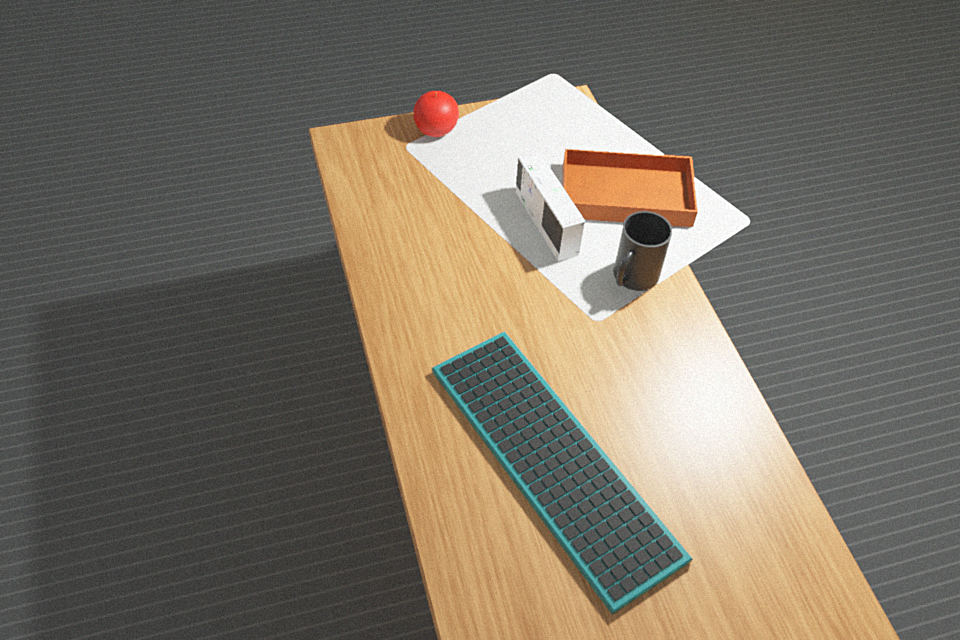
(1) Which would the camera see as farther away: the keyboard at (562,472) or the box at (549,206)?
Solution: the box
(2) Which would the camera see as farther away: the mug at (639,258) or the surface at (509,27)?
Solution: the surface at (509,27)
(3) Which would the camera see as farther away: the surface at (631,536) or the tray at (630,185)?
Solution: the tray at (630,185)
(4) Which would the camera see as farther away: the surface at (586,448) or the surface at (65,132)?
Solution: the surface at (65,132)
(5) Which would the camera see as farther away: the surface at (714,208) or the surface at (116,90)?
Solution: the surface at (116,90)
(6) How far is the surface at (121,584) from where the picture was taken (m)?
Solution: about 1.8 m
